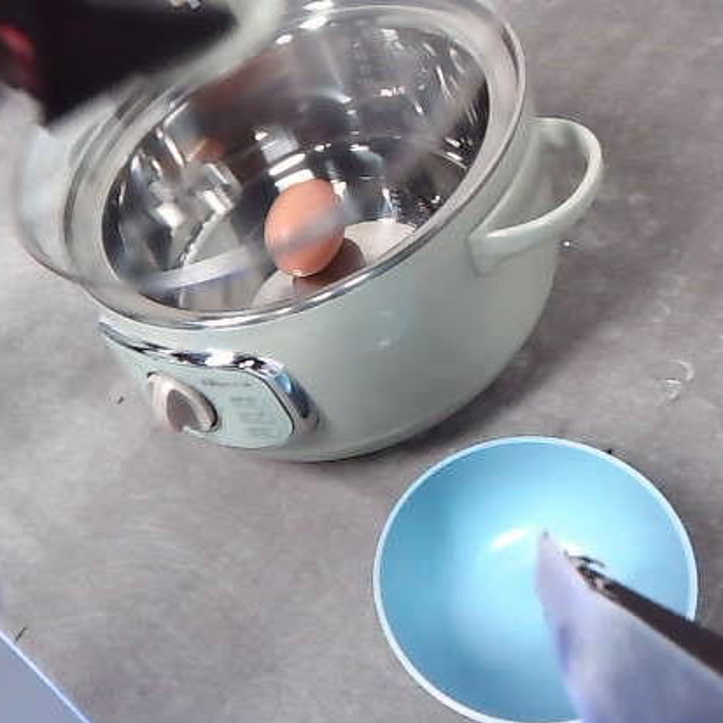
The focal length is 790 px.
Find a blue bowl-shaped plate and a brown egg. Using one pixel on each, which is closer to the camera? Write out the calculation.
Blue bowl-shaped plate: pixel (461, 617), depth: about 35.2 cm
Brown egg: pixel (305, 226), depth: about 41.6 cm
Comparison: 35.2 < 41.6
Closer: blue bowl-shaped plate
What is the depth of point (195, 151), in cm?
46.7
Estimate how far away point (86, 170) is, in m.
0.440
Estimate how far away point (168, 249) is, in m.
0.475
